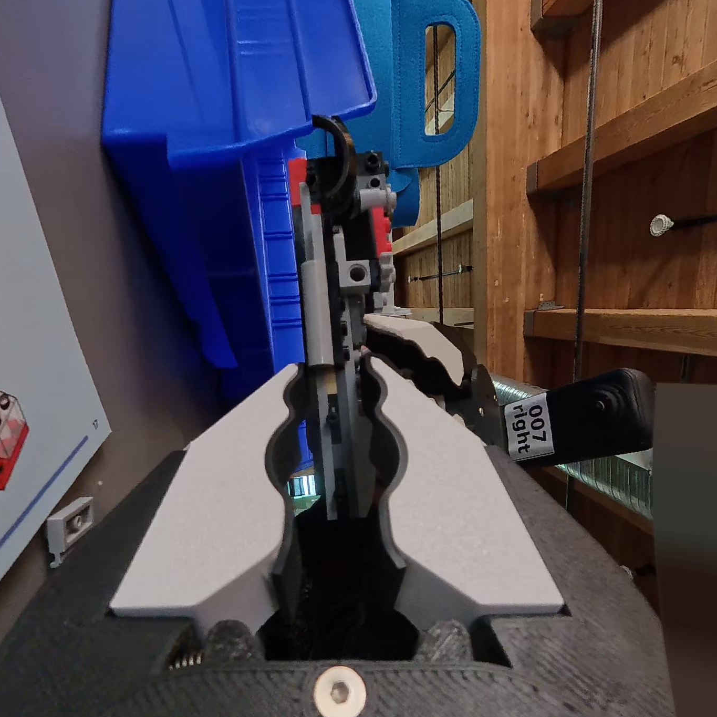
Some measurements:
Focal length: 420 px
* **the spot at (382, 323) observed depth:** 18 cm
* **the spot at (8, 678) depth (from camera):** 5 cm
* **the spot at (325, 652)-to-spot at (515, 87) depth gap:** 375 cm
